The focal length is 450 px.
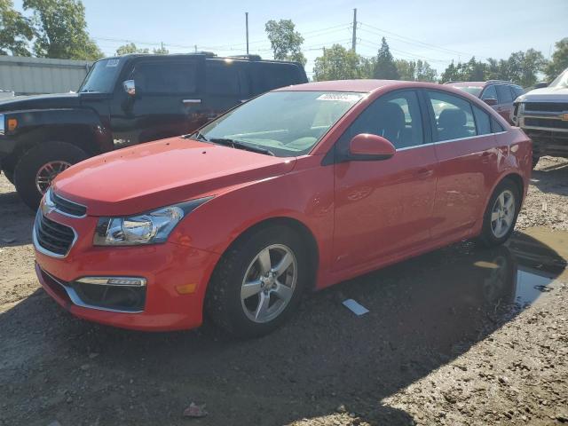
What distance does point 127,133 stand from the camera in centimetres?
634

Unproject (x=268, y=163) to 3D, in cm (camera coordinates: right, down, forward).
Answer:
(-10, -33, 303)

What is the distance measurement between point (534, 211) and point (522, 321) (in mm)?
3643

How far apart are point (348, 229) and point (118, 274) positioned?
162cm

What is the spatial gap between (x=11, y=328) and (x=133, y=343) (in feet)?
3.03

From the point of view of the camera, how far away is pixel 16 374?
2.64 metres

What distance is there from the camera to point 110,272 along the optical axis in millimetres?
2543

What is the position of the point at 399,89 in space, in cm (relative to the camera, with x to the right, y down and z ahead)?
(100, -106, 390)

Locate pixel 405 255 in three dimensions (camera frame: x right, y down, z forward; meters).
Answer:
(1.04, 0.36, 3.87)

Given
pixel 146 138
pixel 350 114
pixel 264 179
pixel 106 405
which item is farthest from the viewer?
pixel 146 138

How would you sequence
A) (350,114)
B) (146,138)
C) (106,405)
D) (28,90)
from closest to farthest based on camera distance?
(106,405) < (350,114) < (146,138) < (28,90)

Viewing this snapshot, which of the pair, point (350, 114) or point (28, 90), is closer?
point (350, 114)

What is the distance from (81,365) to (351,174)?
2.16m

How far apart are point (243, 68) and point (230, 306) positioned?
5.30 m

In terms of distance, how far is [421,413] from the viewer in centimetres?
244

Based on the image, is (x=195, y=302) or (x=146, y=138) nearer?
(x=195, y=302)

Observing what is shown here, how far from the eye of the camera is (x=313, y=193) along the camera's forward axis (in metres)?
3.09

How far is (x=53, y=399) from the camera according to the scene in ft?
7.96

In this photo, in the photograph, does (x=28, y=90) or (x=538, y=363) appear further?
(x=28, y=90)

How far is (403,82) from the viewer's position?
4000 mm

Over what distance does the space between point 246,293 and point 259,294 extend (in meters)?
0.15

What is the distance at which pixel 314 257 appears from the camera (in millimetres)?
3213

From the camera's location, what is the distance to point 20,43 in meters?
34.3
